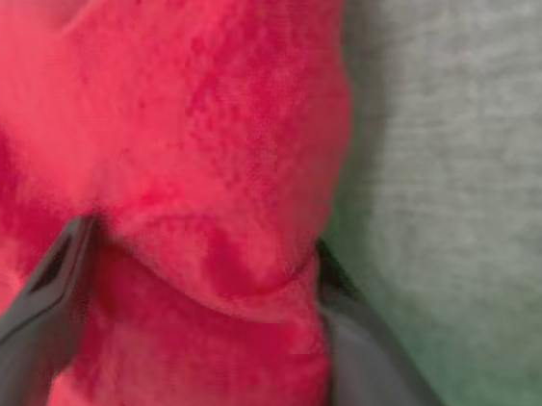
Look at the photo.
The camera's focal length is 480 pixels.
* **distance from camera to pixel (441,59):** 6.9 centimeters
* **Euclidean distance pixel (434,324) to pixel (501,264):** 1.4 centimeters
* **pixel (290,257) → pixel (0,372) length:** 4.9 centimeters
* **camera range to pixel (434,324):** 7.8 centimeters
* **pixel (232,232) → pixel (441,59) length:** 4.2 centimeters
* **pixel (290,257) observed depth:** 8.3 centimeters
